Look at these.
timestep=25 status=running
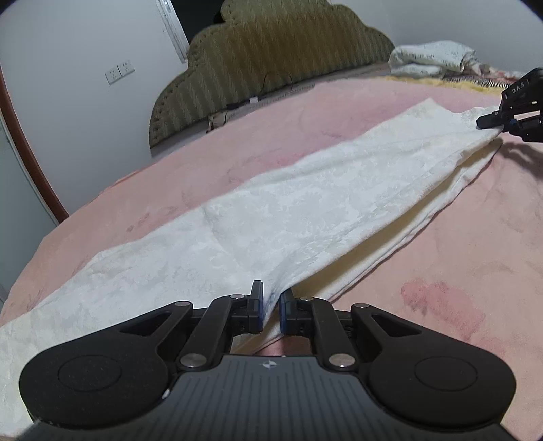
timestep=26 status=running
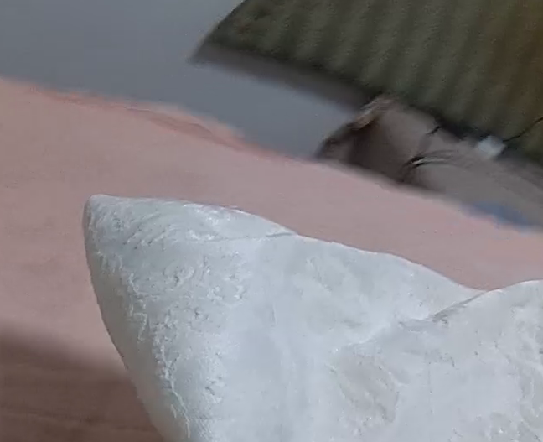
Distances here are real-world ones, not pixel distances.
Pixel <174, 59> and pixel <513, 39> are 72.6cm apart.
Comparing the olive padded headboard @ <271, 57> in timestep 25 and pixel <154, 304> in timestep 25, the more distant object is the olive padded headboard @ <271, 57> in timestep 25.
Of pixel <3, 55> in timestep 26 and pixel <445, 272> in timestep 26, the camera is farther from pixel <3, 55> in timestep 26.
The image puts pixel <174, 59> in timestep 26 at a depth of 125.7cm.
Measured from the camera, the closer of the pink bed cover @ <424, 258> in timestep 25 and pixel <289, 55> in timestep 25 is the pink bed cover @ <424, 258> in timestep 25.
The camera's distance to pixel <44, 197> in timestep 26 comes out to 36.1cm.
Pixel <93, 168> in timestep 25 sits 116.1cm from the camera.
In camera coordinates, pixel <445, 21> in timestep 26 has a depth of 124.8cm.
